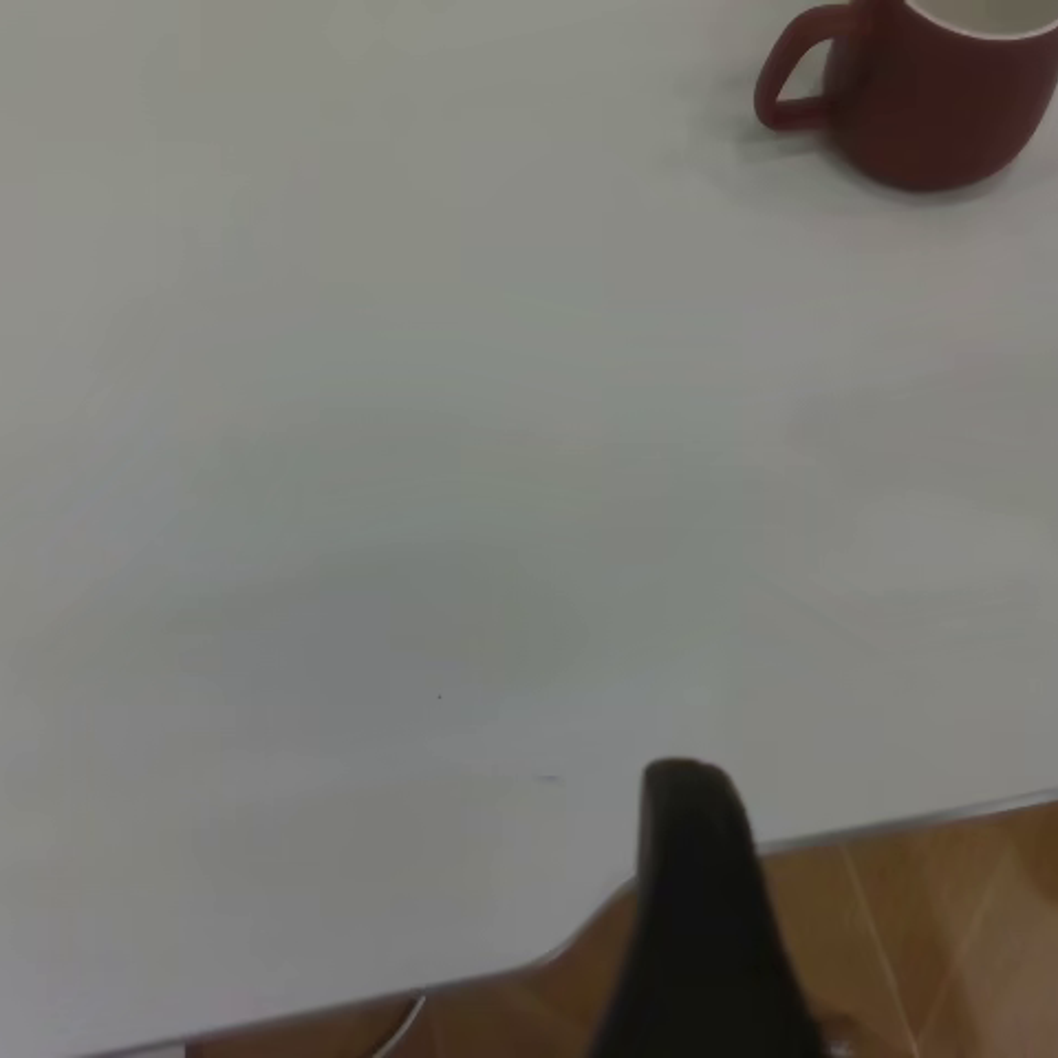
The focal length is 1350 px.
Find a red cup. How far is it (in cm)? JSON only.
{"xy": [922, 84], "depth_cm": 54.4}
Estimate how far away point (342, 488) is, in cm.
53.1
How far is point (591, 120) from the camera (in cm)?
60.9
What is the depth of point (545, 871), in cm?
46.8
